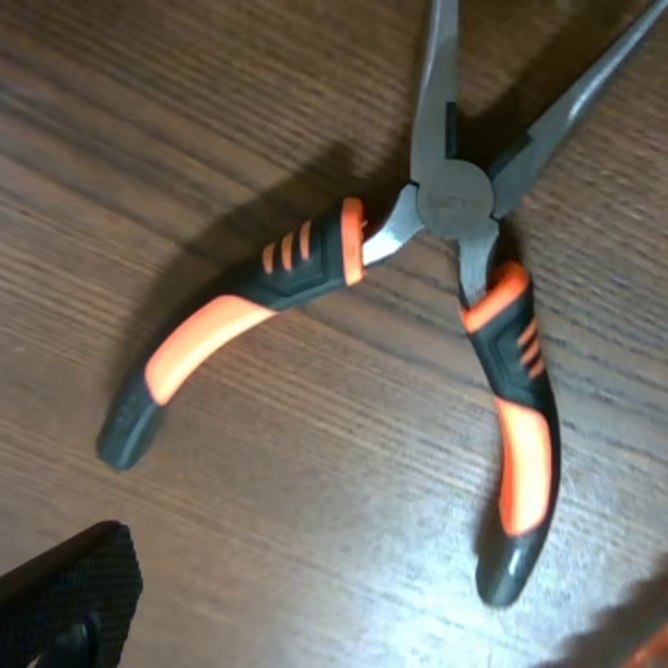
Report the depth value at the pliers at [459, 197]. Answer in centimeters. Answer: 12.6
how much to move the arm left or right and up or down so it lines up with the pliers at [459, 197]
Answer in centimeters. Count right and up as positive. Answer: [1.1, 4.4]
